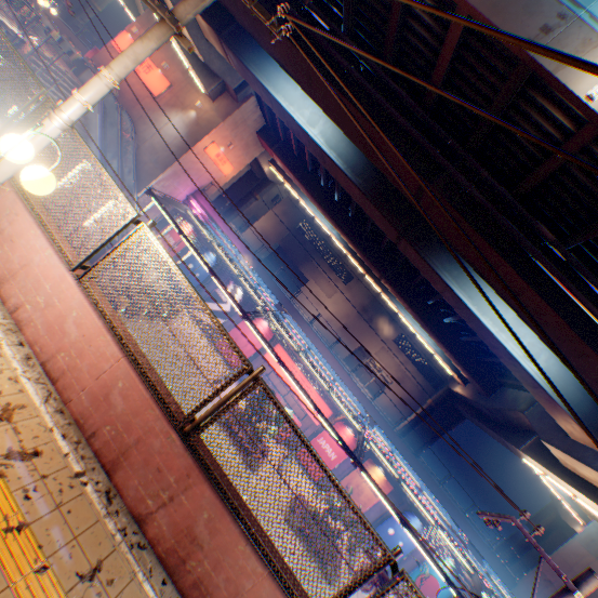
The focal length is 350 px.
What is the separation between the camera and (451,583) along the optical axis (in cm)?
1206

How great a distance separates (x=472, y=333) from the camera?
2300 cm

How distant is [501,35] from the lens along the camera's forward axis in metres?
1.81

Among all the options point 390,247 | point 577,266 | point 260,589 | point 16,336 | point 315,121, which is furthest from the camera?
point 390,247

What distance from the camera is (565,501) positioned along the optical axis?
1090 inches

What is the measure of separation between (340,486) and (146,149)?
2888cm

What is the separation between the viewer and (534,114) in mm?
7391

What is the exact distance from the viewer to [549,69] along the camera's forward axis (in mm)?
6217

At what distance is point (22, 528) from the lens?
128 inches

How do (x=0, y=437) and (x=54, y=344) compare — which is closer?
(x=0, y=437)

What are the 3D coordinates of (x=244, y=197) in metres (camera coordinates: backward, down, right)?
(-39.45, -11.70, -6.14)

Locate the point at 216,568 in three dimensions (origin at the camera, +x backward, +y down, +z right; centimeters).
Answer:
(-401, 303, -92)

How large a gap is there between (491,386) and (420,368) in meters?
22.2

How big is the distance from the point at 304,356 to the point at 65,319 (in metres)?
12.8

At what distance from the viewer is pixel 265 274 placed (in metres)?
28.3

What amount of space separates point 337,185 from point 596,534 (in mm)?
28500

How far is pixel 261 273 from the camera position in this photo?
28.4 metres

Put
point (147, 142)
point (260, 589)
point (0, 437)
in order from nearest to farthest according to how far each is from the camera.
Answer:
1. point (0, 437)
2. point (260, 589)
3. point (147, 142)

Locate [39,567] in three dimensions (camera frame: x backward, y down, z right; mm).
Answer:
(-3164, 2355, -2280)

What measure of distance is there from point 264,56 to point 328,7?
7.37 m

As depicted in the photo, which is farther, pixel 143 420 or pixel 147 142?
pixel 147 142

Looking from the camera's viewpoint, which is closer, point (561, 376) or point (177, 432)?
point (177, 432)

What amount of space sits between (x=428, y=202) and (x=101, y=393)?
32.6 ft
